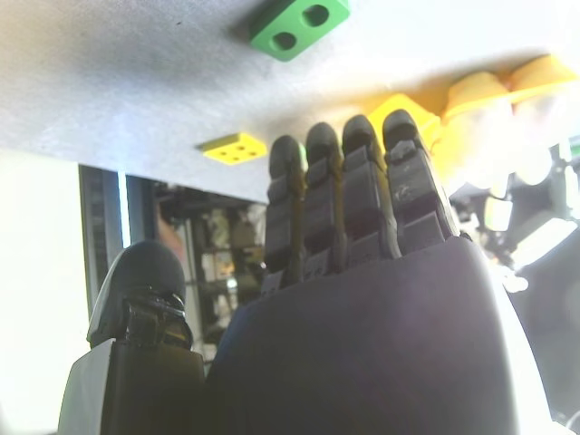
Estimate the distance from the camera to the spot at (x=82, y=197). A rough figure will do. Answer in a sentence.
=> It's 17in away.
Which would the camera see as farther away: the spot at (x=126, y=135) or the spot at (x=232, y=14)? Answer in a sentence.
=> The spot at (x=126, y=135), it's more distant.
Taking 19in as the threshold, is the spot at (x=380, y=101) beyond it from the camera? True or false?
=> false
